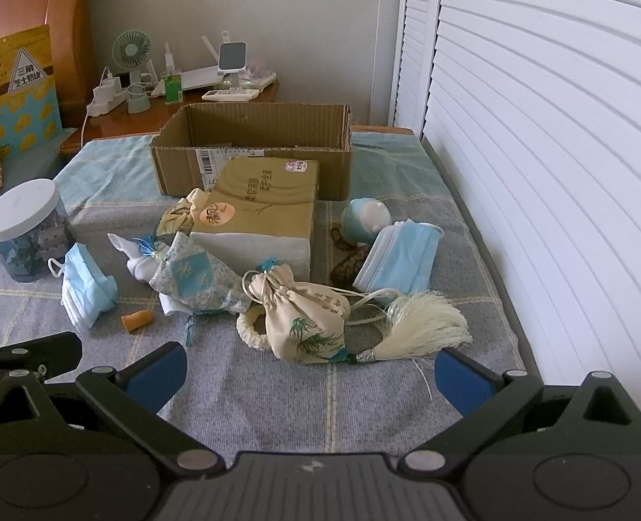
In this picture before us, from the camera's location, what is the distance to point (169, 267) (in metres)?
0.28

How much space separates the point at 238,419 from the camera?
0.776ft

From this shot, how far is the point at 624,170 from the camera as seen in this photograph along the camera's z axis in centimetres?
17.9

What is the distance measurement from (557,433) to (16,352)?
0.437 feet

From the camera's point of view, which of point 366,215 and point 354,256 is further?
point 366,215

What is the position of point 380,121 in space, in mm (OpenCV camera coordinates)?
(182, -417, 1108)

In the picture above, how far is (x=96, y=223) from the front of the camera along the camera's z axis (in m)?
0.40

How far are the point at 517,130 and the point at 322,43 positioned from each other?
83.6 cm

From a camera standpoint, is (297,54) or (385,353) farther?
(297,54)

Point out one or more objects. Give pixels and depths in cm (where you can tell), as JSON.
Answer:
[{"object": "open brown corrugated carton", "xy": [253, 152], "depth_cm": 39.2}, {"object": "cream tassel", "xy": [422, 321], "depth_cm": 27.6}, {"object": "white braided ring", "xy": [248, 328]}, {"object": "olive-green cardboard box", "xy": [258, 212], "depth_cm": 30.8}]

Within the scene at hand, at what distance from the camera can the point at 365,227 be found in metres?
0.34

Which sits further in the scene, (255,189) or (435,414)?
(255,189)

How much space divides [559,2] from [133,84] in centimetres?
90.8

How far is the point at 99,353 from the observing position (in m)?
0.27

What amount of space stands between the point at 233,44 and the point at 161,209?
585mm

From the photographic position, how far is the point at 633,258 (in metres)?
0.17

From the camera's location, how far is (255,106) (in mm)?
488

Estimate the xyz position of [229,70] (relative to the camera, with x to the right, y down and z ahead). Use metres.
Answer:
(-0.208, -0.440, 0.805)
